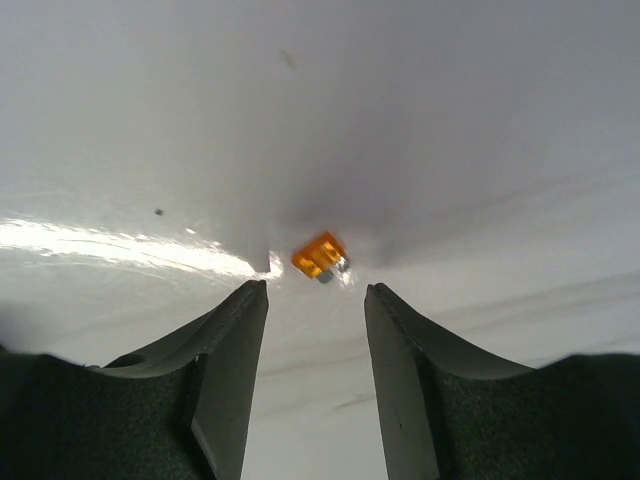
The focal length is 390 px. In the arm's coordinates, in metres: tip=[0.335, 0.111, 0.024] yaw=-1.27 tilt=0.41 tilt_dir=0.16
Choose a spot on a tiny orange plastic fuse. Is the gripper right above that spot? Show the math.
Tiny orange plastic fuse: at (323, 252)
Spot straight below the gripper: (307, 277)
Error right in the image ≈ 0.006 m
Error up in the image ≈ 0.011 m
Image right, in the arm's axes = (cos(yaw), sin(yaw)) = (cos(-1.27), sin(-1.27)) = (0.296, -0.955)
Image up, in the arm's axes = (-sin(yaw), cos(yaw)) = (0.955, 0.296)
Move = error right × image right + error up × image up = 0.006 × (0.296, -0.955) + 0.011 × (0.955, 0.296) = (0.012, -0.002) m
Target = tip + move = (0.335, 0.111) + (0.012, -0.002) = (0.347, 0.109) m
Length of the move = √(0.012² + (-0.002)²) = 0.012 m
Lined up (within 0.02 m)? 0.012 < 0.02, so yes
